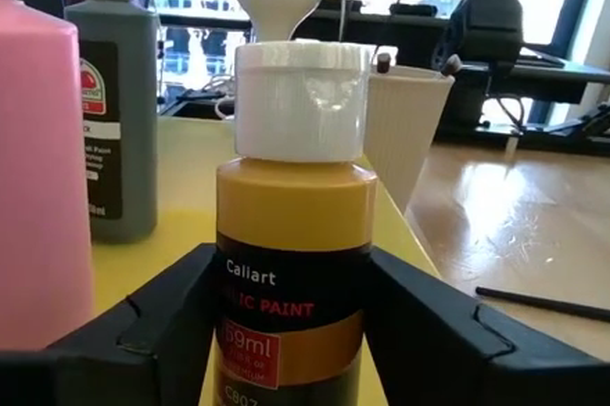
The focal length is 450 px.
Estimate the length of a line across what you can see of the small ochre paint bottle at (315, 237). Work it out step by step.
Physical size ≈ 3.0 cm
Endpoints: (218, 234), (370, 240)
Size in the image = √((370 − 218)² + (240 − 234)²) = 152 px
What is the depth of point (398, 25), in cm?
100.1
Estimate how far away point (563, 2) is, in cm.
285.4
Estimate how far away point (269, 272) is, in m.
0.083
